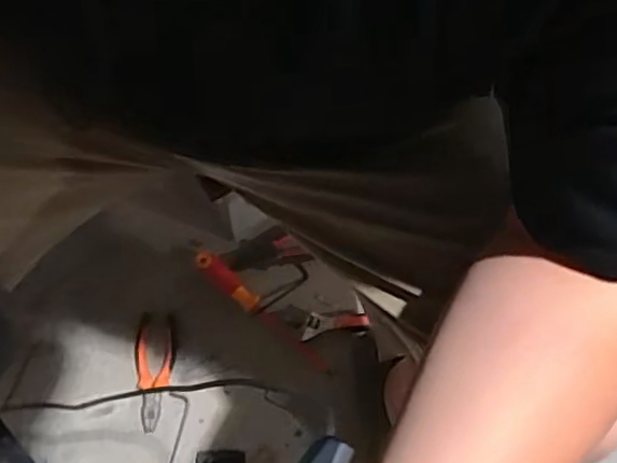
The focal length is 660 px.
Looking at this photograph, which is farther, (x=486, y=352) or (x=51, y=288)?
(x=51, y=288)

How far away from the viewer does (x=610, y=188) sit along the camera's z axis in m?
0.293

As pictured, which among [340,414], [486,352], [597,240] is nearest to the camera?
[597,240]

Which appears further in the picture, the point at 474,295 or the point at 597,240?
the point at 474,295

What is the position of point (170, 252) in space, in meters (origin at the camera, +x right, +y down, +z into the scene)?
(-0.197, 0.030, 0.951)

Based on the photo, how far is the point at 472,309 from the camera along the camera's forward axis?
0.361 m

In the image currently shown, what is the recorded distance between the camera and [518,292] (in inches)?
13.63

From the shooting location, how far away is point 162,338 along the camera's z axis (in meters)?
0.920

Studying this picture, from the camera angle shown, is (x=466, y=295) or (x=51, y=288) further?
(x=51, y=288)

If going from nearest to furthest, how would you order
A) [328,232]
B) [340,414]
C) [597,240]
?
[597,240]
[328,232]
[340,414]

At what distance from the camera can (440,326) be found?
1.232ft

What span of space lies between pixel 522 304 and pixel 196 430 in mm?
651

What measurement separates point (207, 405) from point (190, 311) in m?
0.131

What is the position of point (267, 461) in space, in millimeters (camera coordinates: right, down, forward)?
(-55, 307, 886)

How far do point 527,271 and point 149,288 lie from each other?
68.6 cm

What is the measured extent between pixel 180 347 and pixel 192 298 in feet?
0.228

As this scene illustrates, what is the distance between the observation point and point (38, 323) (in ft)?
3.060

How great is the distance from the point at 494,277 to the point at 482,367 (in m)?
0.050

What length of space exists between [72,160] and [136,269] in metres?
0.425

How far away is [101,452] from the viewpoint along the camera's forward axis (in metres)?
0.877

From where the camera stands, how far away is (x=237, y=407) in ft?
2.957

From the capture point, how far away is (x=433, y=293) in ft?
1.445

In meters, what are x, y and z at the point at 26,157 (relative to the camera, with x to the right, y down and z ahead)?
(-0.224, -0.058, 0.526)
